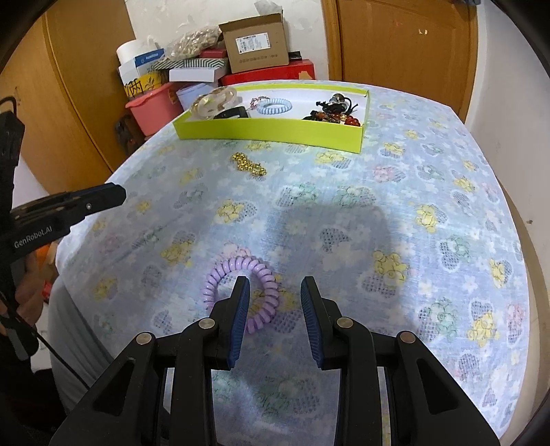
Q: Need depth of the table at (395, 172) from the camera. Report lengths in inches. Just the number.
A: 7.1
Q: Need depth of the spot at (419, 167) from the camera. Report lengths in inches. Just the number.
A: 7.1
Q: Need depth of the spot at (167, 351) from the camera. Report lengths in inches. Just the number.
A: 2.5
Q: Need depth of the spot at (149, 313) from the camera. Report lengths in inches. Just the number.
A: 5.2
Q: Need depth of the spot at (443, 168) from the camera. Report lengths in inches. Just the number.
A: 6.9
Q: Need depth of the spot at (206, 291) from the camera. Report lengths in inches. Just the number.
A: 5.3
